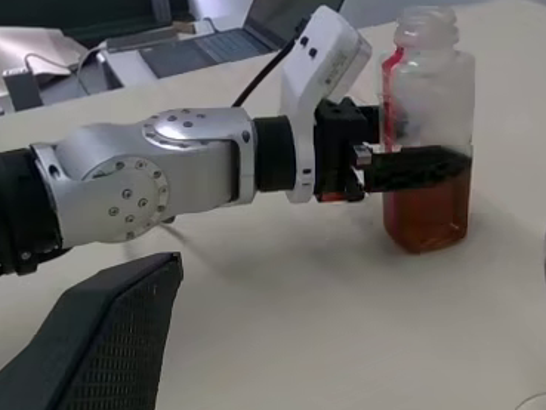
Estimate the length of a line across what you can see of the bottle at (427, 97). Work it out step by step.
Real size ≈ 15.7 cm
Endpoints: (427, 8), (427, 250)
Size in the image = 250 - 8 = 242 px
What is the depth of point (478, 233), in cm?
41.5
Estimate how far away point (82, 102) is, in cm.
67.9
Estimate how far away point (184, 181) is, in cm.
32.6
